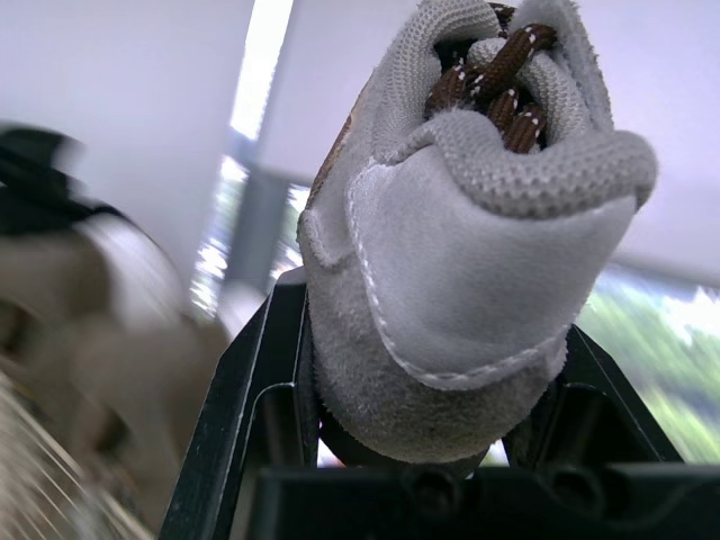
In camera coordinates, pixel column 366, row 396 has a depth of 2.5in.
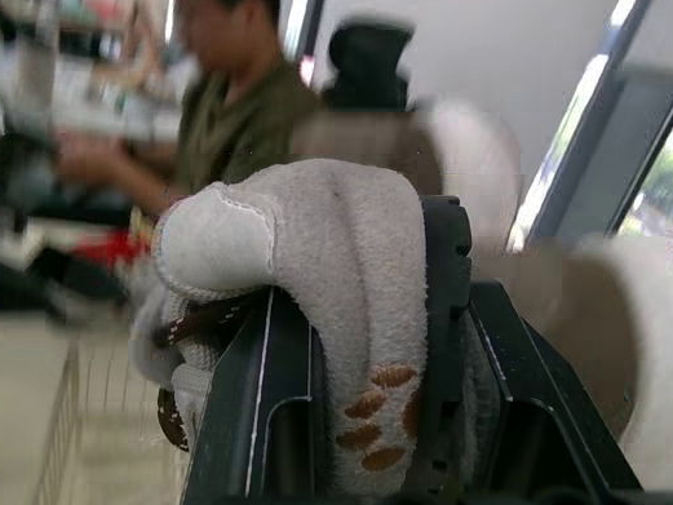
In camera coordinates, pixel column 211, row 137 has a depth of 35.6in.
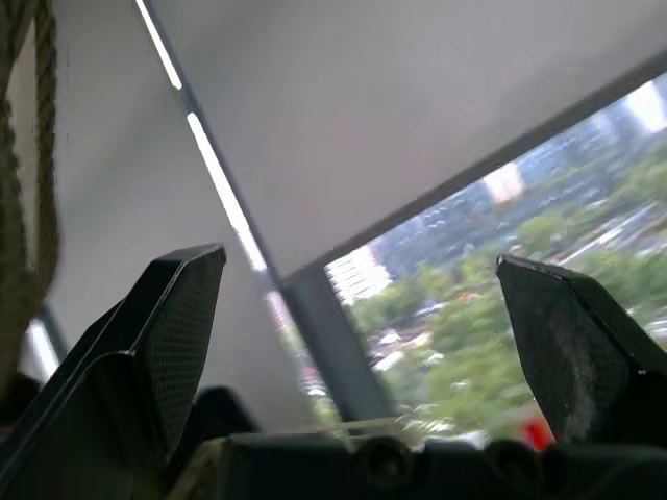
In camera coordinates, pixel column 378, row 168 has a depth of 32.8in.
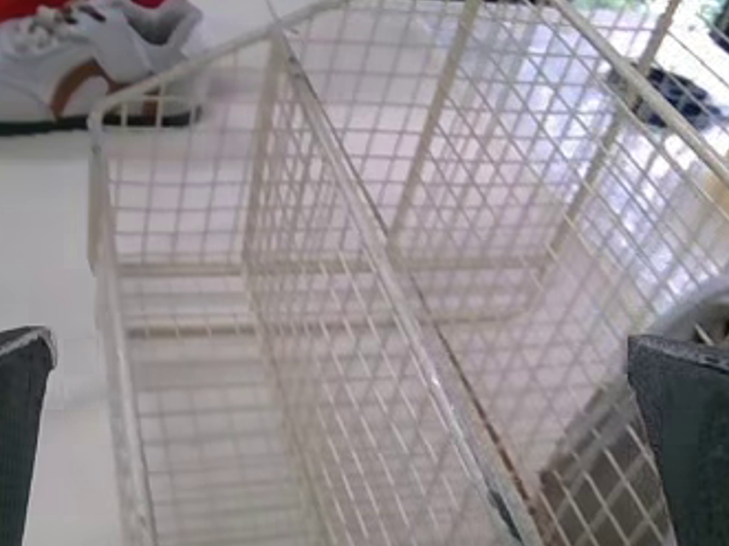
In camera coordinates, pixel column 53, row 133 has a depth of 17.6in.
